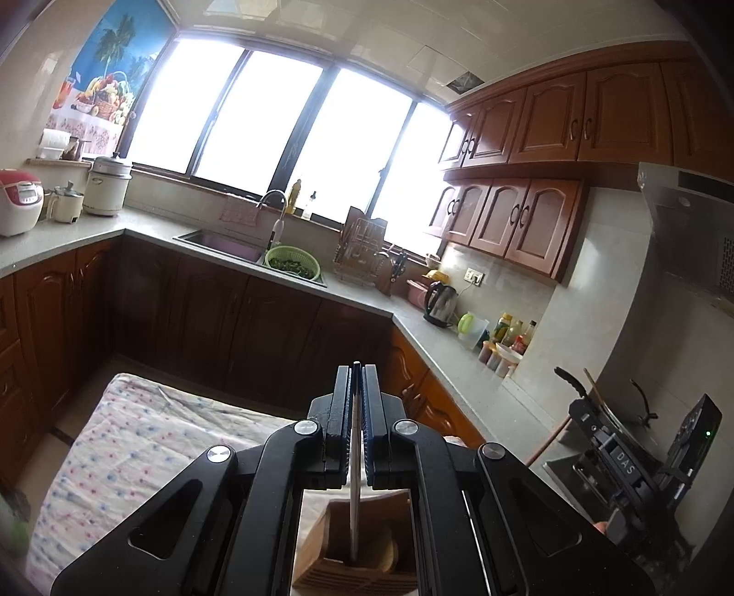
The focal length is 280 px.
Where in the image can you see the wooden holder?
[319,549]

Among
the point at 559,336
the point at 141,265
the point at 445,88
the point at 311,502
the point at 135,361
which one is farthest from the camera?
the point at 445,88

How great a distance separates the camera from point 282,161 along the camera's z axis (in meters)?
1.732

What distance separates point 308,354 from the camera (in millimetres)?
1392

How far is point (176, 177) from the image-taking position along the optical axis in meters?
1.561

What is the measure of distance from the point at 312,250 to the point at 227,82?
1445mm

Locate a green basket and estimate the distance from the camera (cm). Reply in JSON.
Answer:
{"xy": [291, 262], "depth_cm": 154.2}

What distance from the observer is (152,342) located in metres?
1.211

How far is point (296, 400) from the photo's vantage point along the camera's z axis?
4.838 ft

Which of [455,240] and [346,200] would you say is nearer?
[455,240]

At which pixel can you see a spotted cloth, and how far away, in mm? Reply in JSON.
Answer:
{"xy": [129, 440], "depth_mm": 286}

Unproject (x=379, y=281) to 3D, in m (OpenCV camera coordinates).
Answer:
(0.160, -0.122, 1.748)

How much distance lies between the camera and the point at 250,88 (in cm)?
151.2

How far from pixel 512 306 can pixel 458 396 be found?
802 millimetres

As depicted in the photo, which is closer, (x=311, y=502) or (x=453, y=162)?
(x=311, y=502)

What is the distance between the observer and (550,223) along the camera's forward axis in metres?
0.908

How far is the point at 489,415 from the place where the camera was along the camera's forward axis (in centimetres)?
70.8

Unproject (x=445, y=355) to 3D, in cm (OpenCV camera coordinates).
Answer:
(36.9, 21.7, 108.2)

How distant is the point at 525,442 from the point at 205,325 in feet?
4.547

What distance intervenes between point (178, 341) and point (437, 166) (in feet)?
6.287

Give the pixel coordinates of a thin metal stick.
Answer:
(354, 504)
